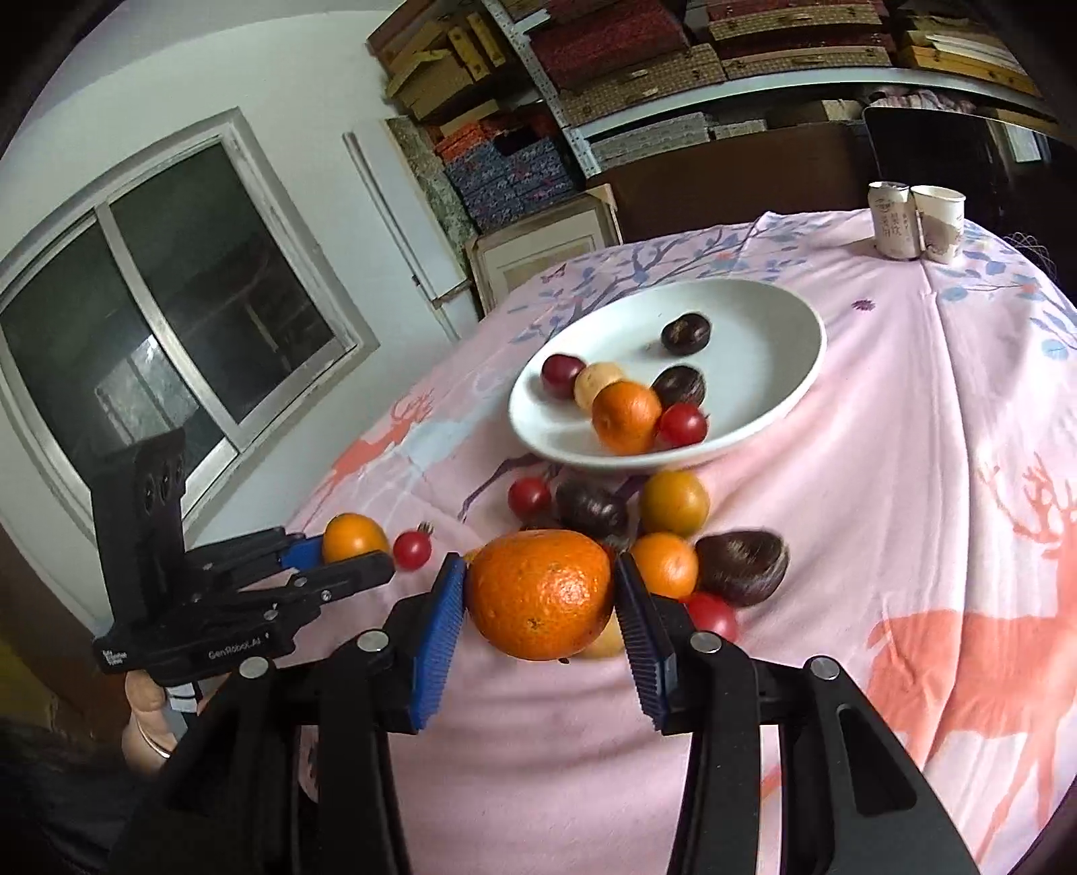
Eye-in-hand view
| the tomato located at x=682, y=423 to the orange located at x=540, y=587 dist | 17 cm |
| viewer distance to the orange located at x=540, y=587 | 10 cm |
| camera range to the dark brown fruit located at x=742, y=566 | 16 cm |
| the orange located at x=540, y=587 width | 4 cm |
